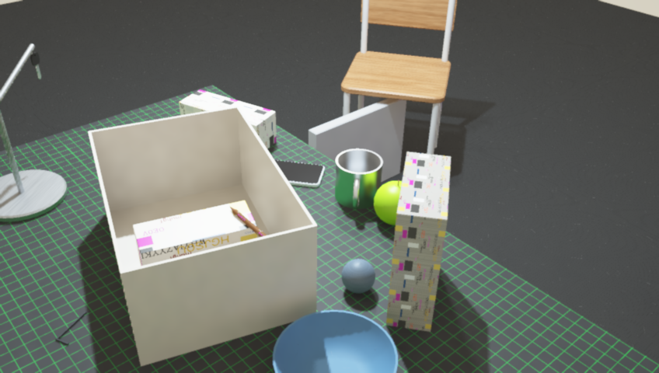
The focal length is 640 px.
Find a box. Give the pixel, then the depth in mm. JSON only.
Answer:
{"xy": [419, 241], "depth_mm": 853}

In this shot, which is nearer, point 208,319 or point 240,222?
point 208,319

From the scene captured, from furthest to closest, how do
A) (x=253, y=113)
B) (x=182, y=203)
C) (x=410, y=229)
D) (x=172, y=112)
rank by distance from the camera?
1. (x=172, y=112)
2. (x=253, y=113)
3. (x=182, y=203)
4. (x=410, y=229)

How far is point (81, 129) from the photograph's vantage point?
1421 mm

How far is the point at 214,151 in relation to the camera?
1186 mm

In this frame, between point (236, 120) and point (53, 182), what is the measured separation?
37.9 centimetres

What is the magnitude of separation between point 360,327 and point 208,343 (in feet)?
0.71

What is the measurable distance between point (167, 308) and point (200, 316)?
0.05m

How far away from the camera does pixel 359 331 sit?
0.91 m

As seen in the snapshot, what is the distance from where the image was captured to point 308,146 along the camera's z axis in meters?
1.38

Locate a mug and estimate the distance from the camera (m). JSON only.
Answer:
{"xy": [357, 183], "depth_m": 1.139}

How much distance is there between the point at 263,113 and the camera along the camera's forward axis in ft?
4.39

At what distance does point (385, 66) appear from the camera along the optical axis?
9.458 feet

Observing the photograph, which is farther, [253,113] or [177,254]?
[253,113]

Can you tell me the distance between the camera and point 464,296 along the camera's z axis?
3.298ft

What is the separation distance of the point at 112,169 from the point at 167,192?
0.11 meters

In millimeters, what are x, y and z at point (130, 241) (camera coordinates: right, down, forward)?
(-340, 94, 1098)

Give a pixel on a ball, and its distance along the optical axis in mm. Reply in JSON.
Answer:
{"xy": [358, 276], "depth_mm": 974}

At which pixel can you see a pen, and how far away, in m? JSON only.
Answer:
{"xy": [248, 222], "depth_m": 0.970}

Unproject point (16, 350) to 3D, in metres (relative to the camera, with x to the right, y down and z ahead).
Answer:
(-0.439, 0.230, 0.900)

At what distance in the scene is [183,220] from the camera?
38.46 inches
